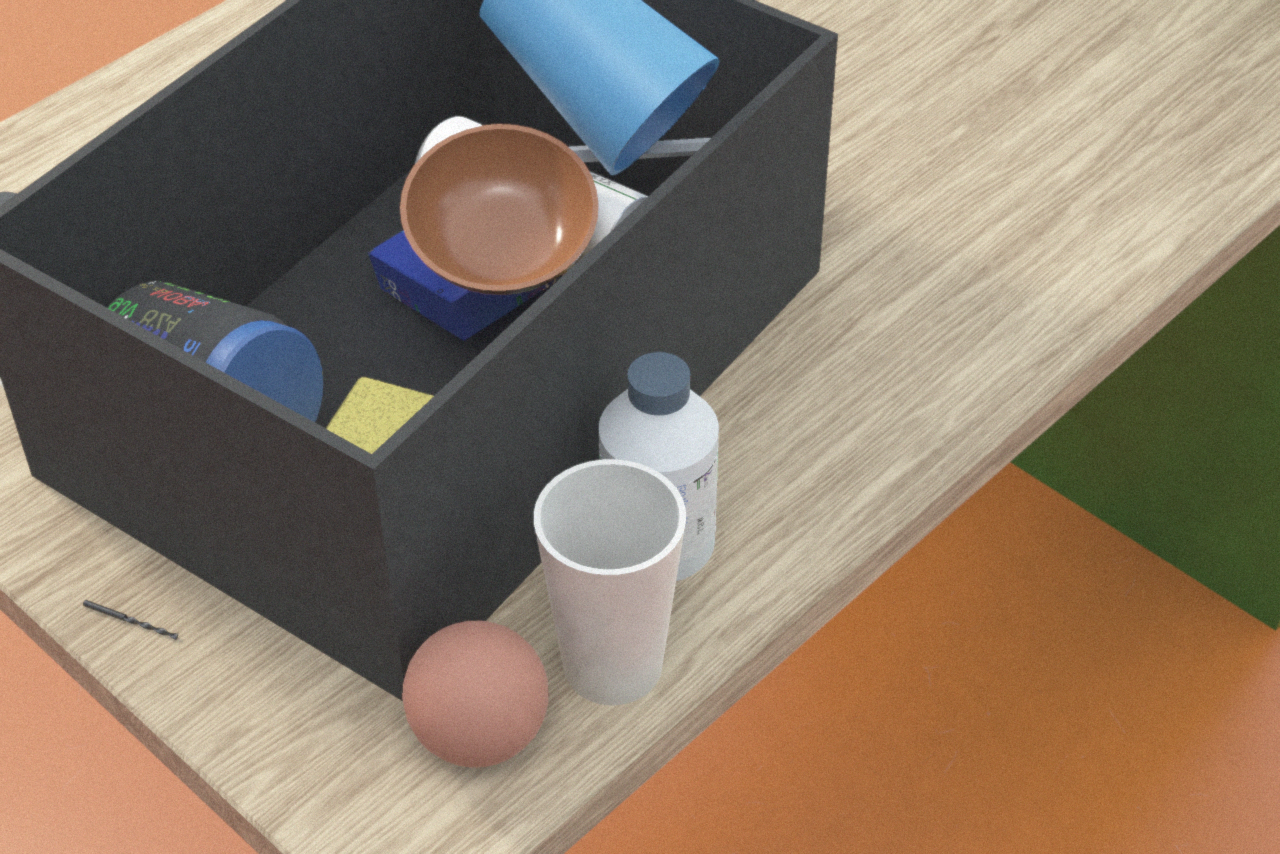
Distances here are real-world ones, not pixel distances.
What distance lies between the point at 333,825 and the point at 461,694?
0.092 meters

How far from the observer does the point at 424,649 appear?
978 mm

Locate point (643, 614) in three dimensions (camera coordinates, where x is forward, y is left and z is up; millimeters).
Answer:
(971, -2, -86)

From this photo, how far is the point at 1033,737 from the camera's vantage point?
1776mm

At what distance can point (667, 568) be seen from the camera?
95.7 cm

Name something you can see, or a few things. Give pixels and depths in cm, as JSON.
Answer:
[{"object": "bowl", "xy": [499, 208], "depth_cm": 110.8}]

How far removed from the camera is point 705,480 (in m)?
1.039

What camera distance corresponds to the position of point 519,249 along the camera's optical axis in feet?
3.597

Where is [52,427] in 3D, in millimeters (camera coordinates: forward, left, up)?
(1077, 300, 0)

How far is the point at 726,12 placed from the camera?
45.19 inches

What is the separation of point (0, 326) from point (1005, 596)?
1.075 metres

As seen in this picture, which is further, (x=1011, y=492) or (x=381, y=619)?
(x=1011, y=492)

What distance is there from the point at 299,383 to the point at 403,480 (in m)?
0.179

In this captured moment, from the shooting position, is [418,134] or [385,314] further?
[418,134]

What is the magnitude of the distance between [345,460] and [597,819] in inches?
8.87

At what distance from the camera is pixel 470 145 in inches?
43.34

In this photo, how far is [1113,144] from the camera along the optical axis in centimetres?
132.1

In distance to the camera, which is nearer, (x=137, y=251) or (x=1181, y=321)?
(x=137, y=251)
